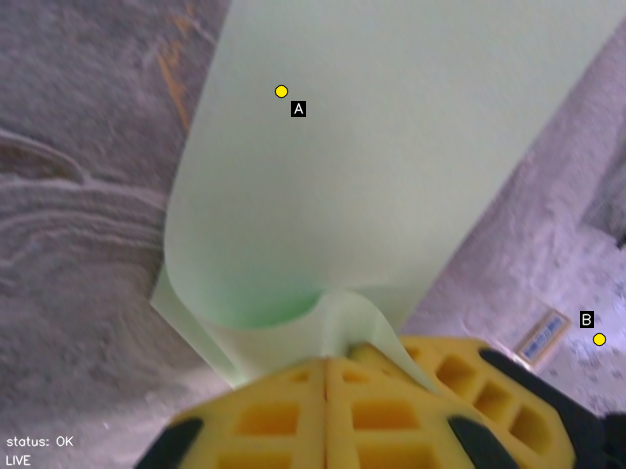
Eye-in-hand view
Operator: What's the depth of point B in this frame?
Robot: ~24.1in
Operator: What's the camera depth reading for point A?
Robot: ~2.5in
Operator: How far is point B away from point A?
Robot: ~29.2in
